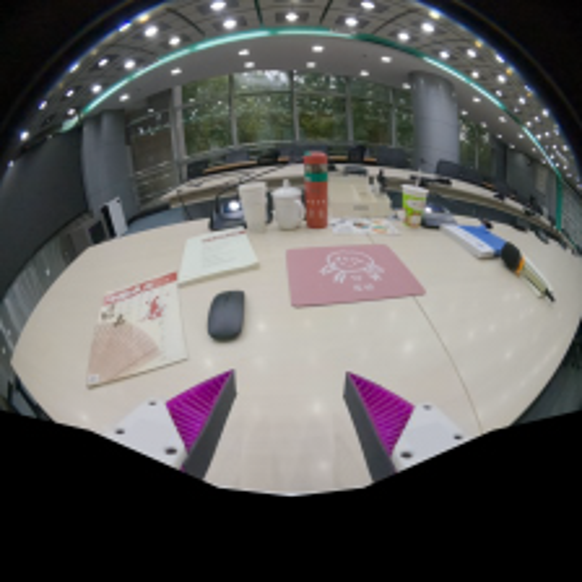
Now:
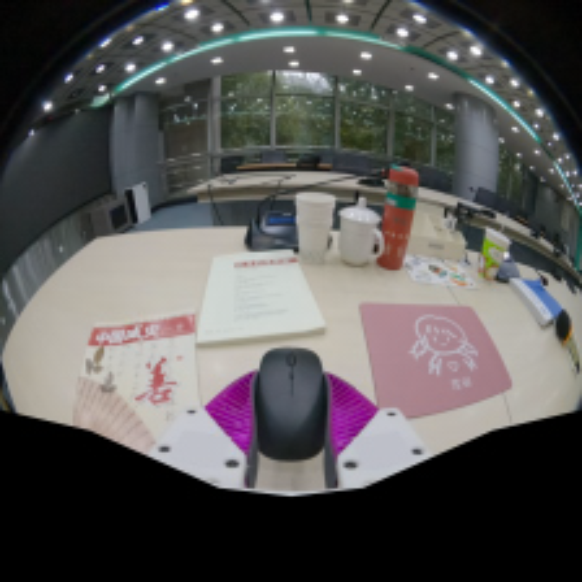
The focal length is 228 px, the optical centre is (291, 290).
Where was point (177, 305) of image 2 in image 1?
[164, 270]
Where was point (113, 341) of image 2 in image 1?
[121, 298]
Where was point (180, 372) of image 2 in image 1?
[168, 301]
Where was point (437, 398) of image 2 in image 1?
[338, 295]
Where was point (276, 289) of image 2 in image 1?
[229, 249]
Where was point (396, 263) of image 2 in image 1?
[321, 223]
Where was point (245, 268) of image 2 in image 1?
[208, 242]
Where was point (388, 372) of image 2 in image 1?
[300, 282]
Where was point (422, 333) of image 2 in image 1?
[332, 261]
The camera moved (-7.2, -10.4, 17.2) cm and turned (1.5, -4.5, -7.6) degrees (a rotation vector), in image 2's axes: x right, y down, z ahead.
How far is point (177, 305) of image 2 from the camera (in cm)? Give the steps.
Same point in image 1: (164, 270)
Lens distortion: too large to triangulate
Estimated depth ≈ 36.8 cm
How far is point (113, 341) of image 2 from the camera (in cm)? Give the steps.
Same point in image 1: (121, 298)
Lens distortion: too large to triangulate
Estimated depth ≈ 27.7 cm
